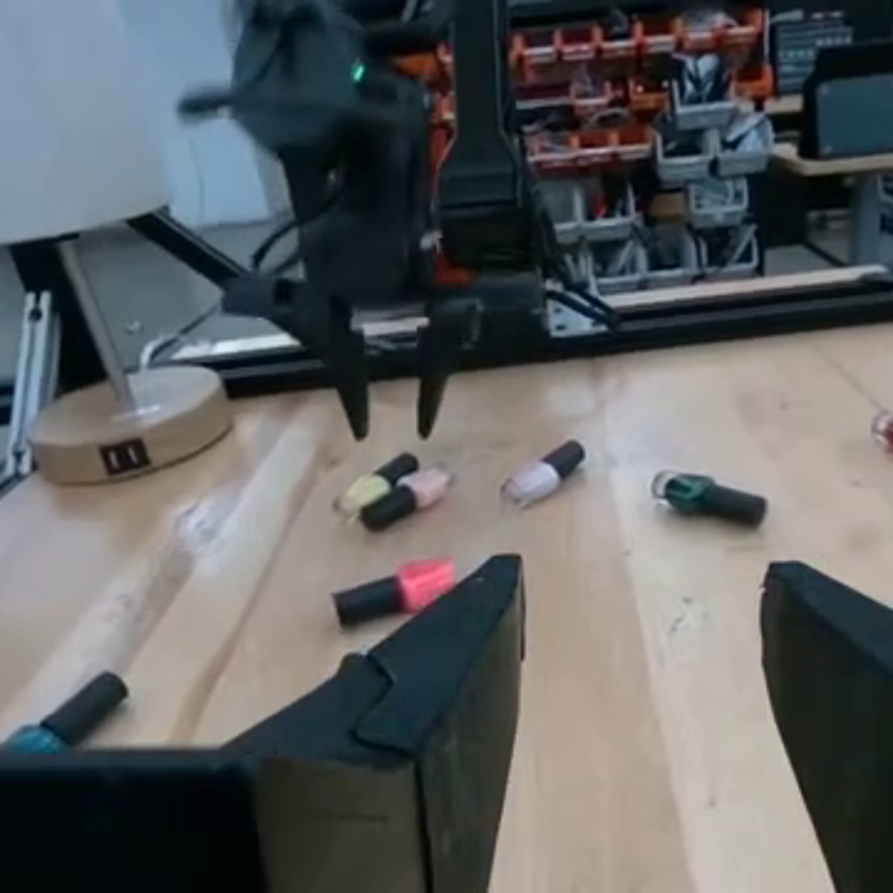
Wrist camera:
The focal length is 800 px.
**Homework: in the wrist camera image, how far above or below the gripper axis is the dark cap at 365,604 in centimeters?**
Down 14.2 cm.

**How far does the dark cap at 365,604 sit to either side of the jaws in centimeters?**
Left 10.1 cm.

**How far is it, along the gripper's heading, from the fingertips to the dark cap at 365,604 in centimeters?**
Approx. 22.9 cm.

